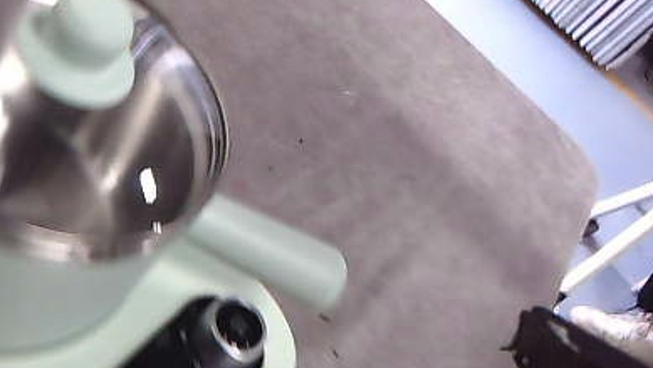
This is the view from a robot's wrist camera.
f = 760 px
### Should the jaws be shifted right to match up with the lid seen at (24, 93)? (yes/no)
no

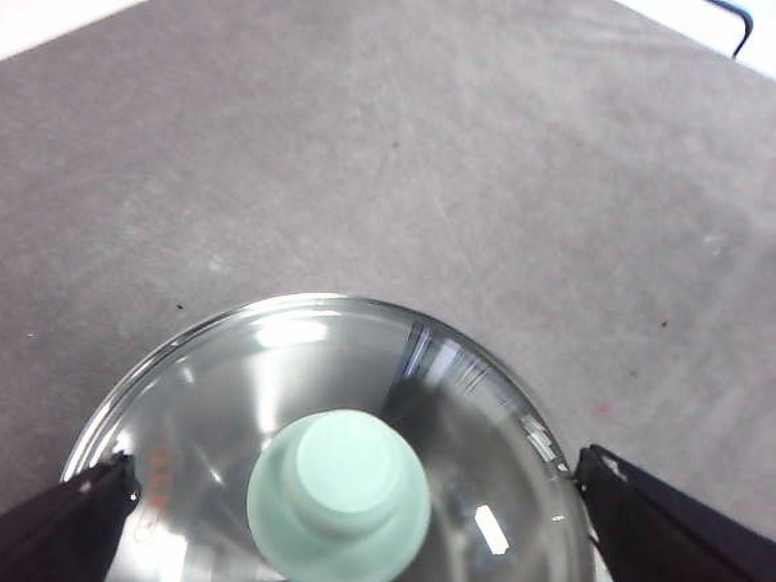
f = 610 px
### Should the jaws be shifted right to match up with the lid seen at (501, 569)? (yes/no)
yes

